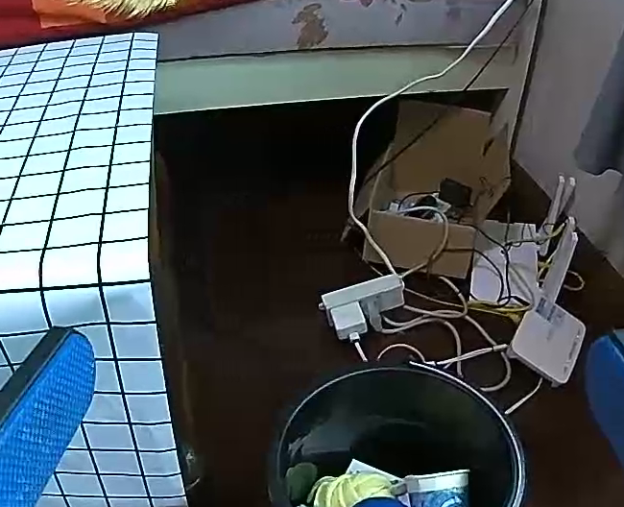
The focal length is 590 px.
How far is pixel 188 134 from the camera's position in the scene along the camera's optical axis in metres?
1.437

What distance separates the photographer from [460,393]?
1.935 ft

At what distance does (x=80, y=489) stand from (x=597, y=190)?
0.954 meters

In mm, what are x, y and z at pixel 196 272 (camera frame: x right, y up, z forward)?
(-211, -37, 1065)

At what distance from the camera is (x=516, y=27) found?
104.0cm

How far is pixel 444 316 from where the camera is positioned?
3.229ft

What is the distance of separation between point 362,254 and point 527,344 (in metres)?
0.346

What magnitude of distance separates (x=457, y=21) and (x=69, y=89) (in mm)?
695

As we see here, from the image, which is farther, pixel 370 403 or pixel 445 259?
pixel 445 259

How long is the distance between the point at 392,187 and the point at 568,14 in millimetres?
512

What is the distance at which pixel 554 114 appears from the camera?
1075 mm

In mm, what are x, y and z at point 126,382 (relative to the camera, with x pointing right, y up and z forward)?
(-156, -112, 473)

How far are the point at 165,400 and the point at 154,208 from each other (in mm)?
168

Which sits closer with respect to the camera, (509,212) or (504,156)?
(504,156)

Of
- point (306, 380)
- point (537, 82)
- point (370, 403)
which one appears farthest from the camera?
point (537, 82)

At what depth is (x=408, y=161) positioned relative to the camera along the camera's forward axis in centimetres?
121.7

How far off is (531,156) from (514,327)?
41.9cm

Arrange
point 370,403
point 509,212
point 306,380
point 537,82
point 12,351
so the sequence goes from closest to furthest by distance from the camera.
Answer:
point 12,351 → point 370,403 → point 306,380 → point 537,82 → point 509,212

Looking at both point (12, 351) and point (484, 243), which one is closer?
point (12, 351)

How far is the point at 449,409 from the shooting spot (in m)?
0.610

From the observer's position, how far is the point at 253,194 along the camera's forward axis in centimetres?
125.4

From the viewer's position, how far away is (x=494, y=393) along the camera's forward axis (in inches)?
34.26

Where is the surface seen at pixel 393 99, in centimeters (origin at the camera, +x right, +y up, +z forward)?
(17.3, 32.6, 121.7)
